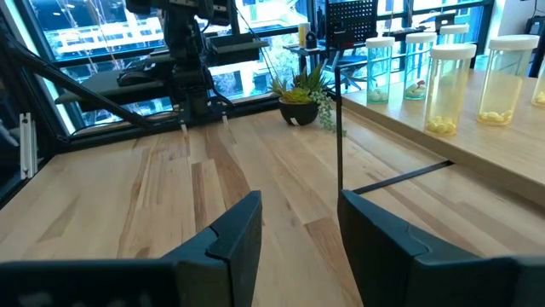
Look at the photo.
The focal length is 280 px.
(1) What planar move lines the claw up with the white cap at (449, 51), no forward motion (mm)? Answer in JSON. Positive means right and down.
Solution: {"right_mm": 101, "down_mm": -55}
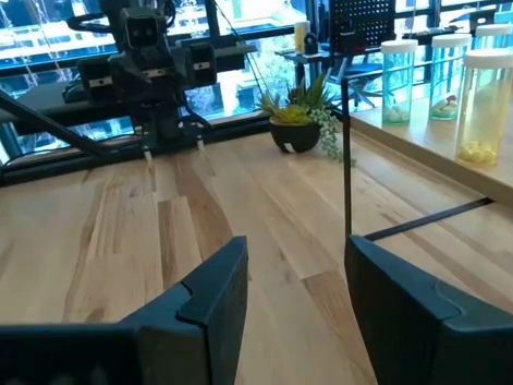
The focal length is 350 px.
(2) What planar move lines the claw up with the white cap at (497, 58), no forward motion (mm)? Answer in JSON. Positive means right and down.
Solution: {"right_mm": 105, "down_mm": -56}
